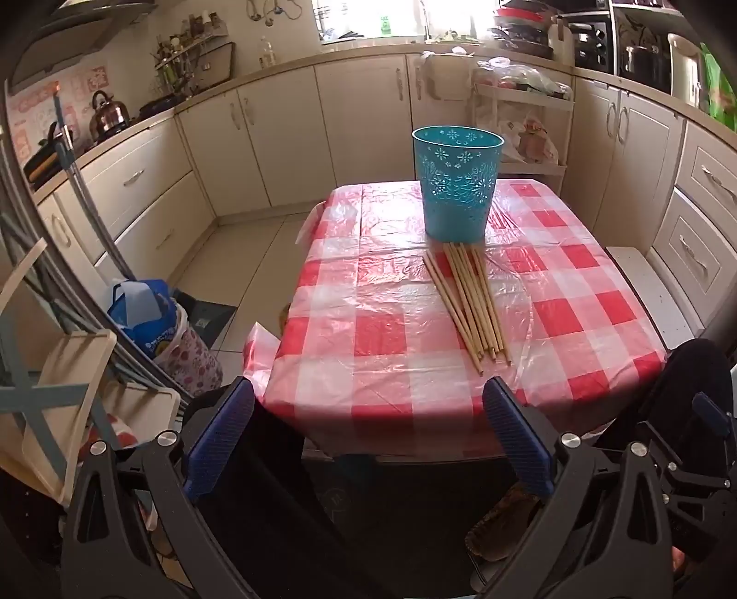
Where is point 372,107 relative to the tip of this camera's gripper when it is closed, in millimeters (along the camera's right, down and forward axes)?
(27, -829, 847)

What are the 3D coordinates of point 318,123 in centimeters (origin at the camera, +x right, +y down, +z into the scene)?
(-20.8, -75.5, 103.9)

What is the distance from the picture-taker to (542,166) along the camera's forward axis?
0.884 m

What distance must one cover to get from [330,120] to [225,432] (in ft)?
4.083

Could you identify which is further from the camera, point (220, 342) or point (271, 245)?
point (271, 245)

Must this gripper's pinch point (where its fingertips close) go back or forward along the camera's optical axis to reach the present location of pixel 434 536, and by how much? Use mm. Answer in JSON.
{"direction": "forward", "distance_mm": 322}

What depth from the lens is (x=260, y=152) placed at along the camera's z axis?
1129 millimetres

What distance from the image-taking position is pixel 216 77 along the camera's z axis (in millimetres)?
989

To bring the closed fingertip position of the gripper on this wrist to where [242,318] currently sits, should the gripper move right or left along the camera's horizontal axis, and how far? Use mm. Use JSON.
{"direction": "left", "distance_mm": 444}

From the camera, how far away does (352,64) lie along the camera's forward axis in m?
0.856

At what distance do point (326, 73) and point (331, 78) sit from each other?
0.033 metres

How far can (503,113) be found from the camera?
2.536ft

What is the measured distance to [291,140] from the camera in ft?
3.580

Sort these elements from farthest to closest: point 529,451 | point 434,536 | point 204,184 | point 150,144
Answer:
point 204,184 → point 150,144 → point 434,536 → point 529,451

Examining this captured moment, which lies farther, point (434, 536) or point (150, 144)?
point (150, 144)

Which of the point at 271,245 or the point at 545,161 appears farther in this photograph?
the point at 271,245

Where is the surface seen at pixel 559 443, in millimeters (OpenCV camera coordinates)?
(57, 42, 62)

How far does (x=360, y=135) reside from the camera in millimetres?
1064

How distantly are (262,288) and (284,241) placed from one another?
1.107 ft

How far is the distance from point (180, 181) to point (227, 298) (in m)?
0.686

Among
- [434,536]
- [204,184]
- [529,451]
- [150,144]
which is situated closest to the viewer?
[529,451]

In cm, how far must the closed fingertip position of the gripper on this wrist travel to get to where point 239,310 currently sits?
98.3

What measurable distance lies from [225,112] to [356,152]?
66.9 cm

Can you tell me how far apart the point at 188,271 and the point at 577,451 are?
4.904ft

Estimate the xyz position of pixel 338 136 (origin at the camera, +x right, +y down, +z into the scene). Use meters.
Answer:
(-0.121, -0.702, 1.072)

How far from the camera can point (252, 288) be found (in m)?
1.083

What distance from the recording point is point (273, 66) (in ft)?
2.787
